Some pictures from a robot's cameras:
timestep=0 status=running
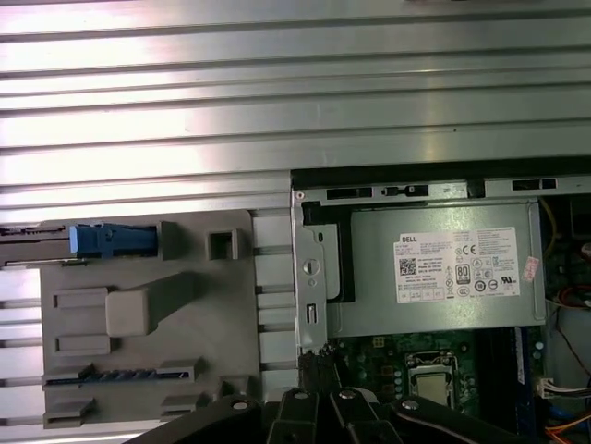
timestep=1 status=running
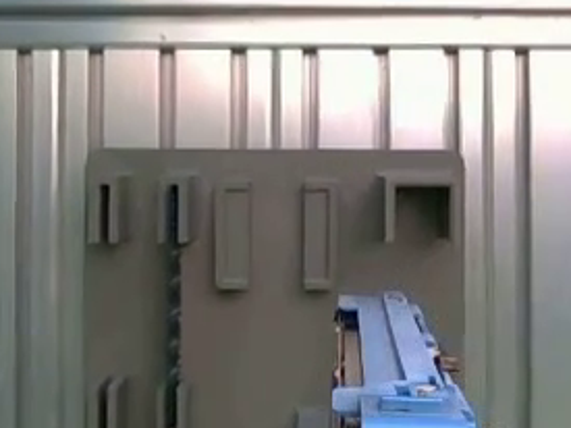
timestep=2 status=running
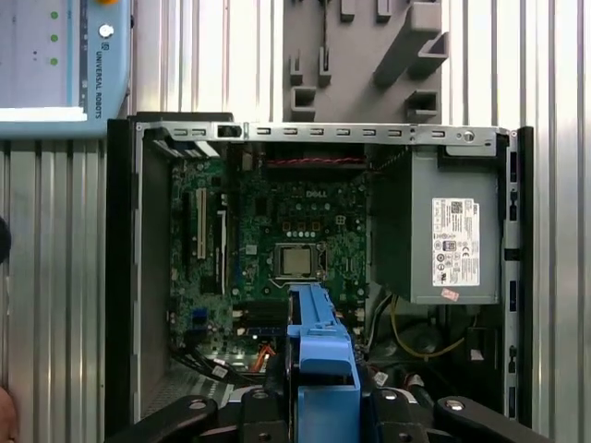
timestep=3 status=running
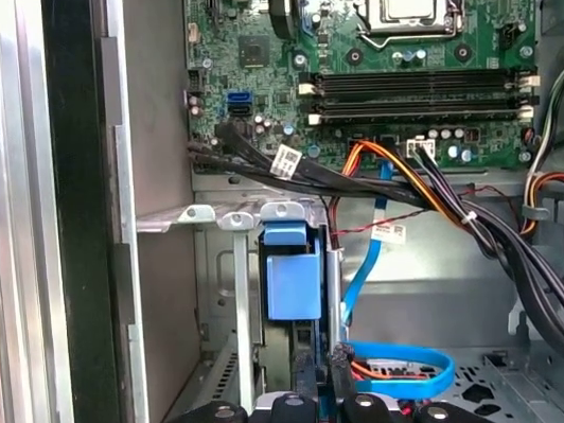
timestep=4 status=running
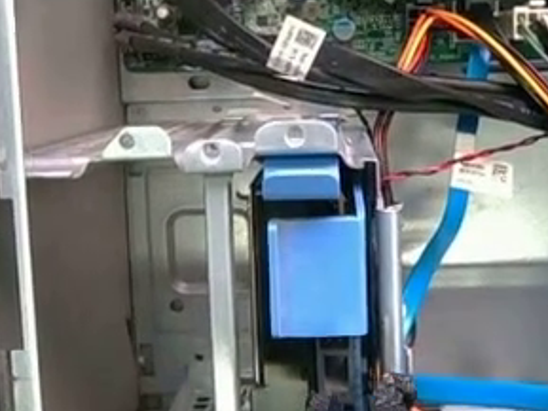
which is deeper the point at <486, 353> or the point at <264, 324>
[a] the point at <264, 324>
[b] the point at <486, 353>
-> [b] the point at <486, 353>
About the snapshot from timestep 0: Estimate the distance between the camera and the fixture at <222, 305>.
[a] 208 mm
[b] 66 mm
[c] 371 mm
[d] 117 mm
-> [c] 371 mm
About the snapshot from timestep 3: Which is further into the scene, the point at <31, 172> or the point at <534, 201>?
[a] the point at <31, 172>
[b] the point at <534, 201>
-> [a] the point at <31, 172>
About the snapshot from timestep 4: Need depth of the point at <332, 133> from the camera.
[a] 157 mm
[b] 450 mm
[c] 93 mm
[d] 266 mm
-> [a] 157 mm
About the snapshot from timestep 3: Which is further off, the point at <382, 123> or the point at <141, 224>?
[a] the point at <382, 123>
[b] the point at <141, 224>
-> [a] the point at <382, 123>
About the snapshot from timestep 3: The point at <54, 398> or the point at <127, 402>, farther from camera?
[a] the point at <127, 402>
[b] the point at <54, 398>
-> [b] the point at <54, 398>
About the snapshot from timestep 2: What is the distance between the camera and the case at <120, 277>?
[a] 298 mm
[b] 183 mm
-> [a] 298 mm
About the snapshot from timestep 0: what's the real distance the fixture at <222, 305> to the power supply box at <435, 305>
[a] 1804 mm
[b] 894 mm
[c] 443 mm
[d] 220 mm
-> [d] 220 mm
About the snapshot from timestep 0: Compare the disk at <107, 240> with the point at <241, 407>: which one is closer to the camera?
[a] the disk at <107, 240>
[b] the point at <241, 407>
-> [b] the point at <241, 407>
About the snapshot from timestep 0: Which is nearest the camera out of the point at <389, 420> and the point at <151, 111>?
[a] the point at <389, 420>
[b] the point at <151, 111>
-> [a] the point at <389, 420>
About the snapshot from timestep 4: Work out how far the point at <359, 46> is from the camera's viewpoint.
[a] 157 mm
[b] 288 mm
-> [b] 288 mm
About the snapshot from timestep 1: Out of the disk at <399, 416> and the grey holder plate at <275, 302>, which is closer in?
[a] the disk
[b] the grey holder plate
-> [a] the disk
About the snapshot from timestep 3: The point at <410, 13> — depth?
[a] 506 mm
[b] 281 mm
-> [b] 281 mm
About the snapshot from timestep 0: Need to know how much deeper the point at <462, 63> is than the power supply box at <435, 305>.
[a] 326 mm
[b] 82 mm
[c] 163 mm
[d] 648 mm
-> [c] 163 mm
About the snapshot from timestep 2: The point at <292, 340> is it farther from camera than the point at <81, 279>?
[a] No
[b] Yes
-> [a] No
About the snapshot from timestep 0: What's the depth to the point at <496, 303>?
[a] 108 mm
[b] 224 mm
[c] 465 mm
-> [b] 224 mm
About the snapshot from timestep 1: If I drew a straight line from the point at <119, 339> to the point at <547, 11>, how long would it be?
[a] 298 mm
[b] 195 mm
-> [a] 298 mm
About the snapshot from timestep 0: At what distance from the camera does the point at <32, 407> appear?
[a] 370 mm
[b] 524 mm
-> [a] 370 mm
